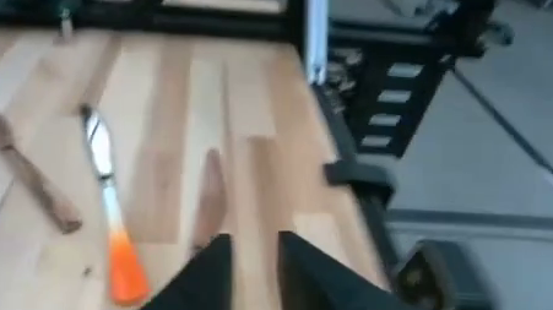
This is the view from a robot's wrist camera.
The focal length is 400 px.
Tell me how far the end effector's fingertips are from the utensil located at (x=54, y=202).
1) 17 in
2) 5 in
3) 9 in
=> 3
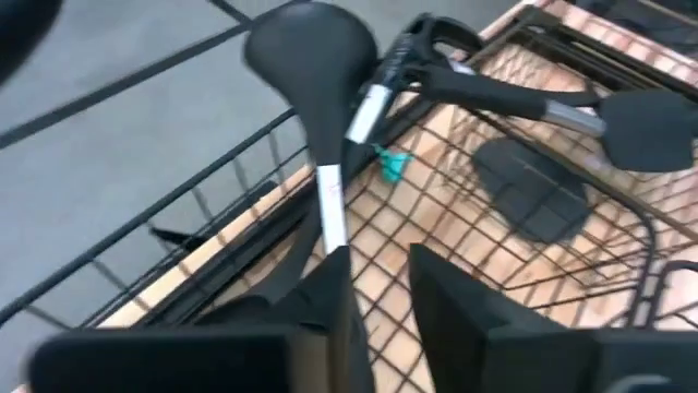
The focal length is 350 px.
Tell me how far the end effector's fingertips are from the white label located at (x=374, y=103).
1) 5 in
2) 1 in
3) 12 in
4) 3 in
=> 1
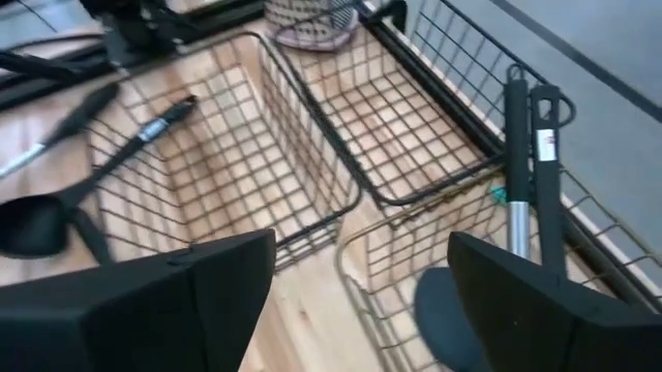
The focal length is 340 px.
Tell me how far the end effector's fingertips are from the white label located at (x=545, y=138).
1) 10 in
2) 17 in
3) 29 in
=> 1
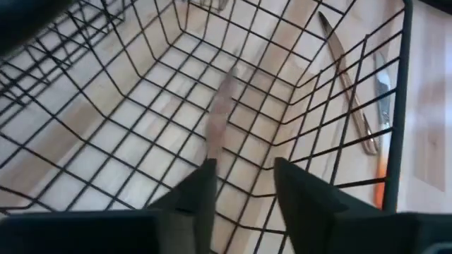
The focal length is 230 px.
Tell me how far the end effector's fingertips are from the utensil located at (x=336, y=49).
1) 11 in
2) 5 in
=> 1
